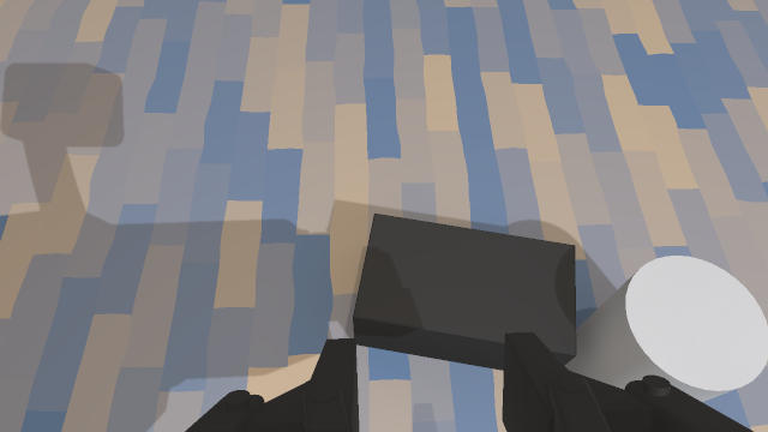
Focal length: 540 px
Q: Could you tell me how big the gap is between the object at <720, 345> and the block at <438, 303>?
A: 0.7 centimeters
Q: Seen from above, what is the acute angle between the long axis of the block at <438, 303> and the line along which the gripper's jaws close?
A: 12 degrees
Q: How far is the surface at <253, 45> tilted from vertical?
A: 90 degrees
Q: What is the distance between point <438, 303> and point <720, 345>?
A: 9.0 centimeters
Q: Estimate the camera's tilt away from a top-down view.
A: 30 degrees
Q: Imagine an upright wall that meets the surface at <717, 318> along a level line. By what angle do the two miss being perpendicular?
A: 0 degrees
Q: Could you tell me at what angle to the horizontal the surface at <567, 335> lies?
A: 0 degrees
